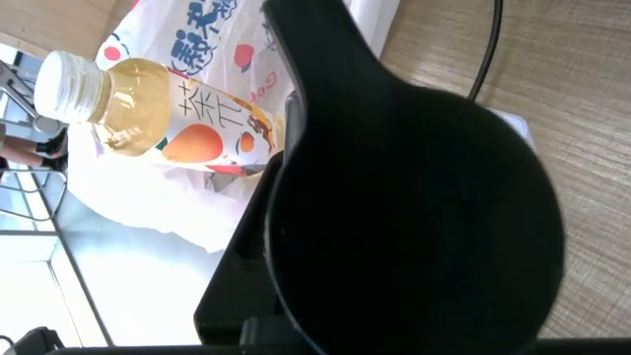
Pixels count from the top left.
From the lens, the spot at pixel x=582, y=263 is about 182 millimeters away.
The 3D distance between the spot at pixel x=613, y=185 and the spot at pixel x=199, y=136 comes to 263 millimeters.
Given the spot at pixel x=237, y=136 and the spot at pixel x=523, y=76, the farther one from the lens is the spot at pixel x=237, y=136.
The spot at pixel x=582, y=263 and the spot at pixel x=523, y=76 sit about 124 millimeters from each other.
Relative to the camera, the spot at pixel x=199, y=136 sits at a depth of 237 millimeters.
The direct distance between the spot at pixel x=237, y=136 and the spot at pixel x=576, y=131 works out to 234 millimeters.
